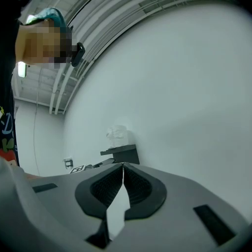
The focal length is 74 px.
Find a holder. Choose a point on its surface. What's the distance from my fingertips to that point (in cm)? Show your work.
Where the fingertips would meet: at (118, 160), depth ~ 10.7 cm
Holder: at (124, 153), depth ~ 37.9 cm
Forward = object depth - fingertip depth = 37.9 - 10.7 = 27.2 cm
Right of the fingertips ~ 1.4 cm
Down from the fingertips ~ 9.6 cm
Distance = sqrt(forward**2 + right**2 + down**2) = sqrt(27.2**2 + 1.4**2 + 9.6**2) = 28.9 cm
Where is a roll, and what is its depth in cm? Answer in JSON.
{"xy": [117, 132], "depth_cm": 33.0}
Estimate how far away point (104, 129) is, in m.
0.535
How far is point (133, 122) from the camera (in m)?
0.385
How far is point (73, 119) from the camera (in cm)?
119.0
